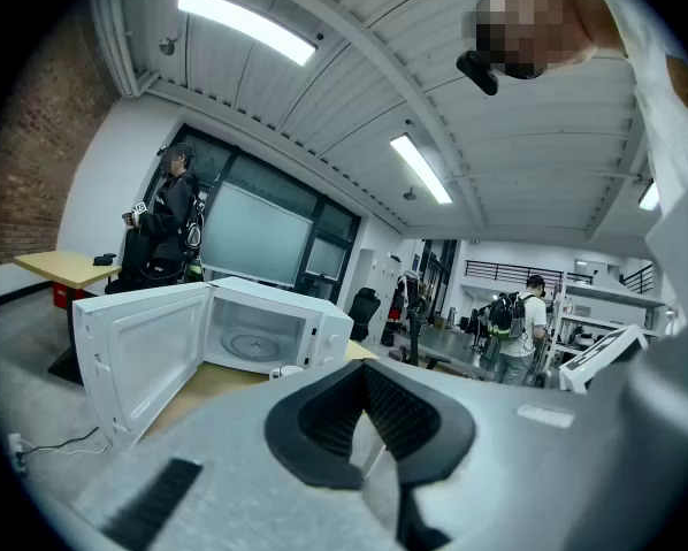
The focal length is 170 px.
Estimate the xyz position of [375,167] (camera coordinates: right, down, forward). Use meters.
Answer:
(0.449, -1.602, 2.301)

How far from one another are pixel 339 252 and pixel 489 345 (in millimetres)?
3721

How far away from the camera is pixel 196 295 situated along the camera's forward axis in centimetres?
33.7

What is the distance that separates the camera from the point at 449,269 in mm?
4587

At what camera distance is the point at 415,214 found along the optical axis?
10.520 feet

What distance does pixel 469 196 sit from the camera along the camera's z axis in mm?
1851

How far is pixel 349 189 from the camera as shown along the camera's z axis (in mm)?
2861

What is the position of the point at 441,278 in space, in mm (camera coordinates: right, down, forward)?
(2755, 93, 4501)

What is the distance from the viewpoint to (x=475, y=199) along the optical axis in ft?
6.400

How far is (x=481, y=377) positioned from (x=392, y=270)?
234.7cm

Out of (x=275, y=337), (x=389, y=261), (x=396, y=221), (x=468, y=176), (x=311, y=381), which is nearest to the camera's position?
(x=311, y=381)

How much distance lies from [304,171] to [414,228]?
2.582 m

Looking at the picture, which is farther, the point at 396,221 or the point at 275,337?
the point at 396,221

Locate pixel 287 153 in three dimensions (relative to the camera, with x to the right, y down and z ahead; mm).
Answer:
(-846, -1770, 2187)

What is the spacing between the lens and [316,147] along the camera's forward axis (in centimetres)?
221.1

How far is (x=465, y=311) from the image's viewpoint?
4.820 m

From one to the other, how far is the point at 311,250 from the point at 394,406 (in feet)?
9.863

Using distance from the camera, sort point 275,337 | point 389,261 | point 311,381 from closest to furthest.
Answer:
point 311,381
point 275,337
point 389,261

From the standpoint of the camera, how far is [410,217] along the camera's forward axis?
11.259 ft

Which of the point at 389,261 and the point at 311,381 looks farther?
the point at 389,261

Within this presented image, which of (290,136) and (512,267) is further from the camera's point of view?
(512,267)

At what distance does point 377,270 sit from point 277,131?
269.9 centimetres

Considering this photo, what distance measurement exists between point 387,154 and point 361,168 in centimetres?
52.7
